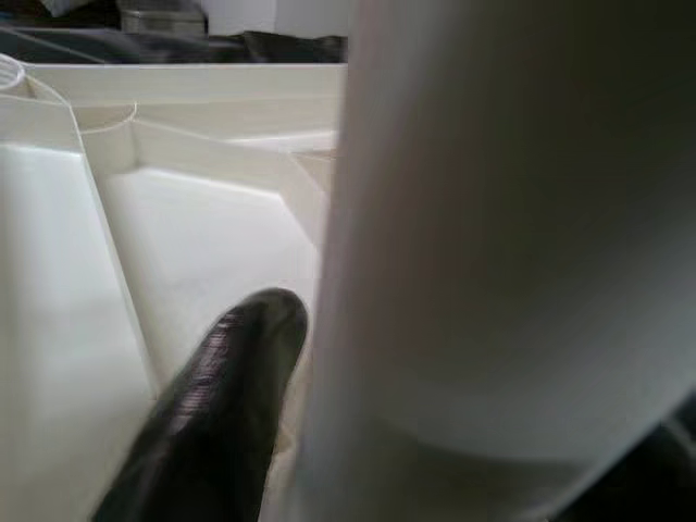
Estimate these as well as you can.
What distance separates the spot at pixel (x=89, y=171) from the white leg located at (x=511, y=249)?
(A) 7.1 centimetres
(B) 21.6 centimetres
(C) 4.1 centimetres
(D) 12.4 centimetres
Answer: B
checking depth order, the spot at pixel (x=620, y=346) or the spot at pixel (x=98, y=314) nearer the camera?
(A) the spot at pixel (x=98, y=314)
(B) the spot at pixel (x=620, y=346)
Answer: B
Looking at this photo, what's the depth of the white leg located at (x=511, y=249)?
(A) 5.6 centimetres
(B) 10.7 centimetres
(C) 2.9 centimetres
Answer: A
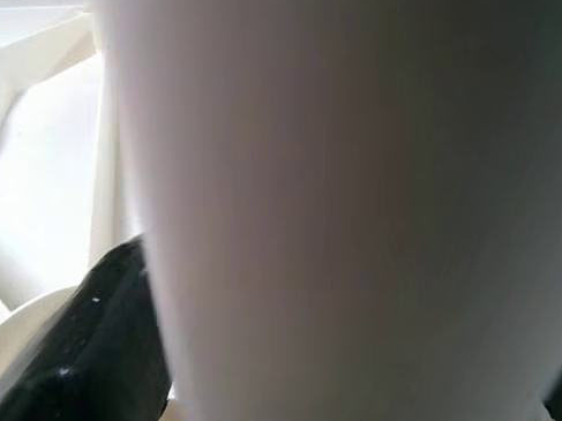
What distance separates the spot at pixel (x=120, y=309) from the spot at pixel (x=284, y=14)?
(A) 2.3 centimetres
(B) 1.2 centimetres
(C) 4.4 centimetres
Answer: C
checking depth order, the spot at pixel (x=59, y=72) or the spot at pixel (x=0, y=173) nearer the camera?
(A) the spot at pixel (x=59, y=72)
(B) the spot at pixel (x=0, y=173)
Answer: B
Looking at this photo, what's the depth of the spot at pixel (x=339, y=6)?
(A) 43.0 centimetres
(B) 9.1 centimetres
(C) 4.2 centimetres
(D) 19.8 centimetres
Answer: C
